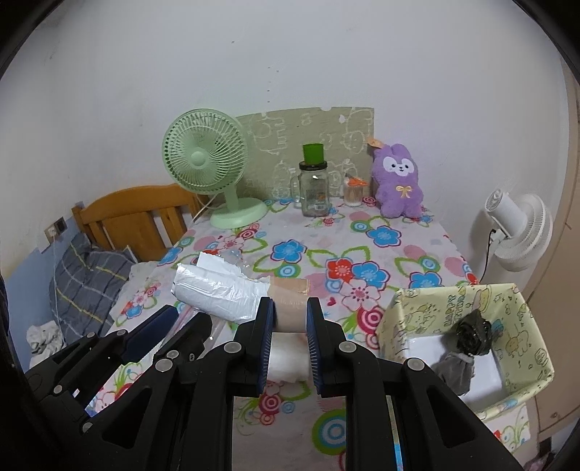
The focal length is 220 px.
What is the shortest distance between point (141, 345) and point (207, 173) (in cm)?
42.3

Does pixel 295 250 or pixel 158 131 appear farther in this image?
pixel 158 131

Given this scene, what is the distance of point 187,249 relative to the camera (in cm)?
51.7

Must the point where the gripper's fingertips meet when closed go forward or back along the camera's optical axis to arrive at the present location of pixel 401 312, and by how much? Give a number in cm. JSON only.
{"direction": "forward", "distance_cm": 5.9}

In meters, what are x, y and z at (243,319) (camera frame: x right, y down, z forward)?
(-0.026, 0.041, 0.124)

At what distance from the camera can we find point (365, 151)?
58.5 cm

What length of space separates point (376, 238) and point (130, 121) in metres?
0.909

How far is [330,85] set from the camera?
488 millimetres

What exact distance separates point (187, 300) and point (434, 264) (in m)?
0.425

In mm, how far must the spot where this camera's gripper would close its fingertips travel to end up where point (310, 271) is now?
277

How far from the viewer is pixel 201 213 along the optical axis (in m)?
0.711

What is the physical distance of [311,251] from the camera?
0.452 meters

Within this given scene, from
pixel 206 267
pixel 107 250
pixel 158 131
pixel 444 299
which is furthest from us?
pixel 107 250

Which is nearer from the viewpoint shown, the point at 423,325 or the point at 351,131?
the point at 423,325

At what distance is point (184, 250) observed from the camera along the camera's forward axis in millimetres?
516

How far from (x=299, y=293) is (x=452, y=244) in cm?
47.1

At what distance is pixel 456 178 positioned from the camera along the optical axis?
561 mm

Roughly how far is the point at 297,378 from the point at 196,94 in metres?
0.758

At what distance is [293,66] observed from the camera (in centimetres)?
46.5

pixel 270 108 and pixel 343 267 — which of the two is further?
pixel 270 108

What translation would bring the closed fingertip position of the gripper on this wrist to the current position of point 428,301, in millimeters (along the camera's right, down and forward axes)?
(154, 22, 79)

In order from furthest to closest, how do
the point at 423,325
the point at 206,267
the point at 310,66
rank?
1. the point at 310,66
2. the point at 423,325
3. the point at 206,267

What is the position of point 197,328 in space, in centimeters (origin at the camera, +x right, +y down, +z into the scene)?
(-5.6, 5.0, 12.4)

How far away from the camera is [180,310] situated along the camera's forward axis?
35.0 cm

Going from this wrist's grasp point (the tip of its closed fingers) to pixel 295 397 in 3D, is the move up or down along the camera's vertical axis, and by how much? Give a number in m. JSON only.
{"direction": "down", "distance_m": 0.138}

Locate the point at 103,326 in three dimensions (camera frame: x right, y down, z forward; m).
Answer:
(-0.691, 0.292, 0.581)

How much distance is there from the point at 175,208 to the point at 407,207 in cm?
76.3
